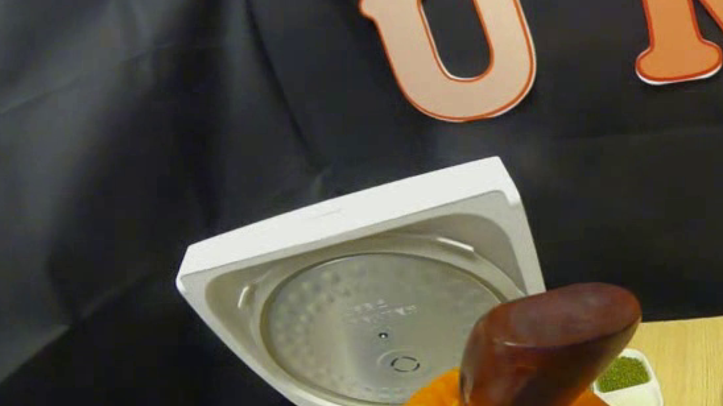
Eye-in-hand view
<question>Which one is deeper in the image, the small dish seen at column 635, row 398 or point column 412, row 198?</question>
<answer>The small dish seen at column 635, row 398</answer>
<question>Which one is deeper in the image, the wooden spoon seen at column 541, row 371 or the cooker lid seen at column 370, row 290?</question>
<answer>The cooker lid</answer>
<question>Which one is deeper in the image, point column 577, row 162 or point column 366, row 241?</question>
<answer>Point column 577, row 162</answer>
<question>Which one is deeper in the image, point column 269, row 317 or point column 173, row 182?</question>
<answer>Point column 173, row 182</answer>
<question>Which one is deeper in the image, point column 252, row 251 or point column 503, row 106?</question>
<answer>Point column 503, row 106</answer>
